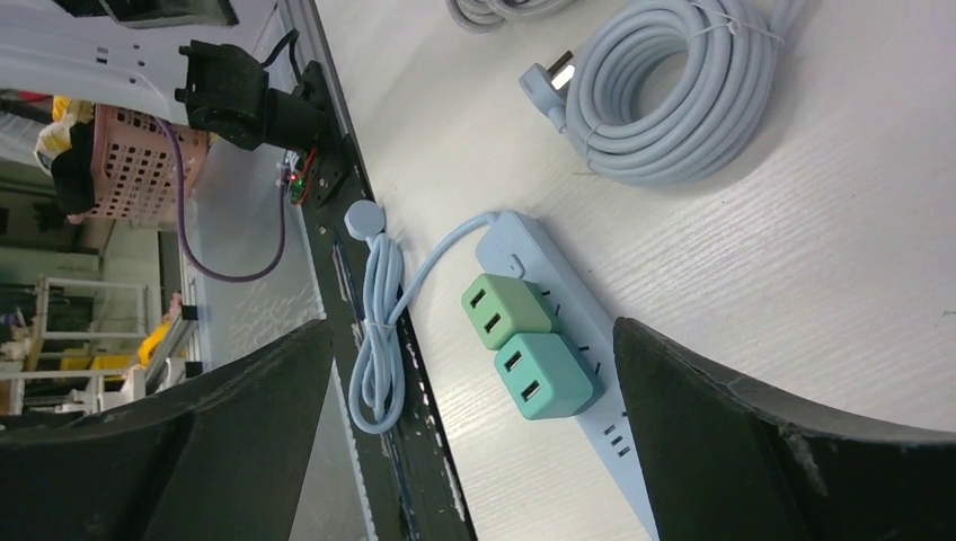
> After applying np.flipud to the image, which would appear higher, the teal plug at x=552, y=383 or the light-blue power strip?
the teal plug
> Sliding a ruler held flat across the picture from its top edge downward, which of the teal plug or the light-blue power strip does the ruler reach first?
the light-blue power strip
